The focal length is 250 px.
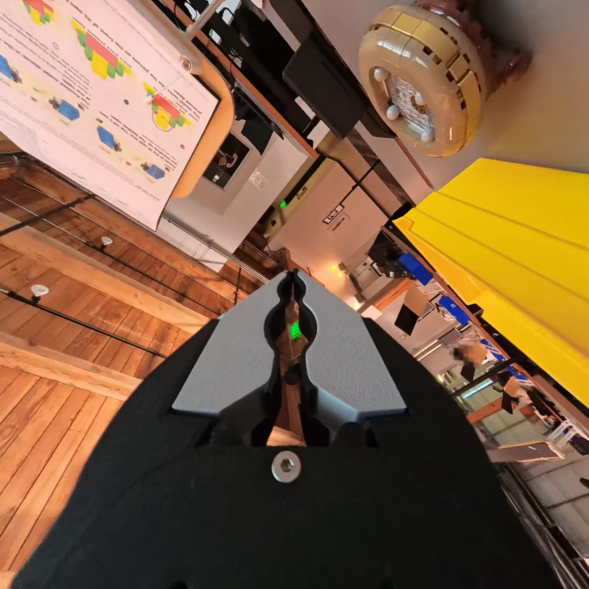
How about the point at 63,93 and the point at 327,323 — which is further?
the point at 63,93

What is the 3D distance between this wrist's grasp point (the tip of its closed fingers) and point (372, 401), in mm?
99

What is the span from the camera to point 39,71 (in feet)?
1.123

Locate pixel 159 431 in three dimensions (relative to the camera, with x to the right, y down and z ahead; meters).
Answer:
(-0.033, 0.033, 0.060)

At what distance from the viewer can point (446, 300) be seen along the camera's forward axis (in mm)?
2631

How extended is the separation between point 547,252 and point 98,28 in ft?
1.726

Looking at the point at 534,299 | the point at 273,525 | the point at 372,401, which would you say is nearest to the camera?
the point at 273,525

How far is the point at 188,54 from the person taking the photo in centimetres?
30.8

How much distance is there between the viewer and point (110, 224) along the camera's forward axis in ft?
12.467

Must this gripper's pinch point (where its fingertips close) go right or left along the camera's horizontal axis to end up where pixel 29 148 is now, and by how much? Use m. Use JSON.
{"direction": "left", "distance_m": 0.489}

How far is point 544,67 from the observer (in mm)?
145

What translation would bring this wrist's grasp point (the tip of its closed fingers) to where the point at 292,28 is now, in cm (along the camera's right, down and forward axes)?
(-0.2, -39.0, 22.2)

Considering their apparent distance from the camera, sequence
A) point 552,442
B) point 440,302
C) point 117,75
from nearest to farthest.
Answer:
1. point 117,75
2. point 552,442
3. point 440,302

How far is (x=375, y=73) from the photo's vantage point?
0.173 meters

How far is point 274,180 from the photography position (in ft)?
14.257

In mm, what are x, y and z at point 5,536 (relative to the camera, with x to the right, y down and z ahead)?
(-1721, 1441, 1474)

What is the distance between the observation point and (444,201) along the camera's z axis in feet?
0.844

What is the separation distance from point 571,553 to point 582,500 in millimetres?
959

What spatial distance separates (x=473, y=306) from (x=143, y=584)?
300.5cm

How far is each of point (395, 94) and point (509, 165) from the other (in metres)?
0.129

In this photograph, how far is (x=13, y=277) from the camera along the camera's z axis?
8.110 feet

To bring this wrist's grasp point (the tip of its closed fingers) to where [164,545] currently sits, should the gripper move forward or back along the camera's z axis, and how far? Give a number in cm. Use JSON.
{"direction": "back", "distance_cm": 11.2}

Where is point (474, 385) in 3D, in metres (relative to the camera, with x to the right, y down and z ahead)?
(1.891, 0.951, 2.593)

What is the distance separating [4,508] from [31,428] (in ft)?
1.575

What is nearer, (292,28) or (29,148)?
(292,28)

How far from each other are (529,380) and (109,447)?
15.776ft
